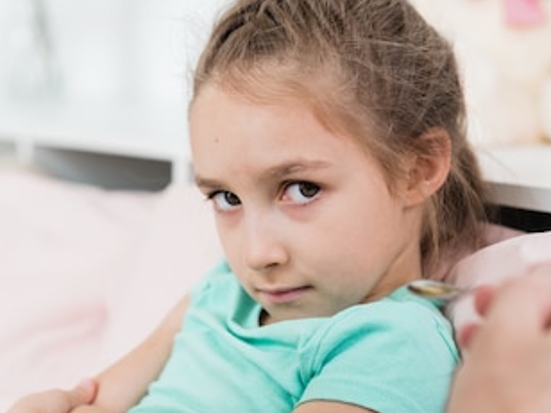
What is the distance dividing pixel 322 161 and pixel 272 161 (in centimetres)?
4

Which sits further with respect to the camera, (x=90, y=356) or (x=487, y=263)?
(x=90, y=356)

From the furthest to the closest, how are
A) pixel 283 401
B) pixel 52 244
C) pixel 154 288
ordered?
pixel 52 244, pixel 154 288, pixel 283 401

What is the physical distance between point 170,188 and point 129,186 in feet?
1.52

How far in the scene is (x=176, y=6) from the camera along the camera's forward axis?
2.17 m

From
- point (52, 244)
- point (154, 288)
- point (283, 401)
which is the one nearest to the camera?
point (283, 401)

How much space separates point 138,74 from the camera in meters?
2.25

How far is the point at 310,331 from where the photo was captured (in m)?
0.99

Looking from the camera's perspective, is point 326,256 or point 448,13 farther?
point 448,13

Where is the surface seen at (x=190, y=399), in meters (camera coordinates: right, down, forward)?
(-0.07, 0.15, 1.02)

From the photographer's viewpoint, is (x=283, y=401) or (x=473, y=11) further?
(x=473, y=11)

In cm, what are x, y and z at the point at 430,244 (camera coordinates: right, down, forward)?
(13, 3, 110)

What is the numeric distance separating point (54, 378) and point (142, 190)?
0.55 metres

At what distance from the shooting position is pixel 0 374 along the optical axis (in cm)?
136

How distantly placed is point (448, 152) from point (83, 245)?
601 millimetres

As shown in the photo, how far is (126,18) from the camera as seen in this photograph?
2.27 m

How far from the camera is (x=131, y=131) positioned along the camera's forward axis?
1694 millimetres

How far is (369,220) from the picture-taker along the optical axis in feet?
3.29

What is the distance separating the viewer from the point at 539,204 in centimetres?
111

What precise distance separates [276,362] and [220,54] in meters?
0.25

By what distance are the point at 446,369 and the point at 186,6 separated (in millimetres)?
1312

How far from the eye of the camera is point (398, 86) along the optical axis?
40.5 inches

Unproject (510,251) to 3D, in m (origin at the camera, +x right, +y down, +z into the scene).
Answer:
(0.18, 0.03, 1.02)
